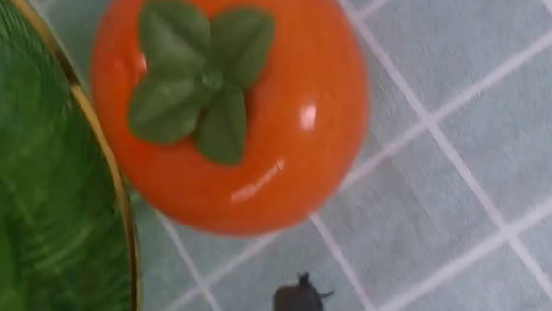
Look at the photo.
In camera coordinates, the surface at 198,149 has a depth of 246 mm.
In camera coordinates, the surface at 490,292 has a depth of 270 mm.
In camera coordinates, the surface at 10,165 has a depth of 330 mm.
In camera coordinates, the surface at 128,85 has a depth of 250 mm.
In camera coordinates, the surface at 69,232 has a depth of 320 mm.
